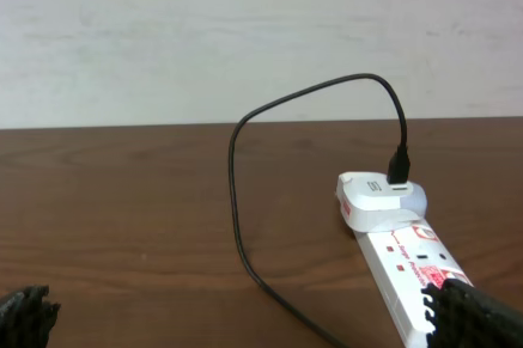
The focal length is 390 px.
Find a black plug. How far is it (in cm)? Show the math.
Position in the image: (397, 174)
Opposite edges: (396, 183), (402, 146)
Span in the image = sqrt((402 - 396)^2 + (183 - 146)^2) = 37 px
Physical span ≈ 3.4 cm
Distance from the camera = focal length * physical span / span in the image = 390 * 3.4 / 37 = 35.8 cm
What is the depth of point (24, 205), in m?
0.437
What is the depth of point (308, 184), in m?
0.450
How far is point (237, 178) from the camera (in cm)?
46.8
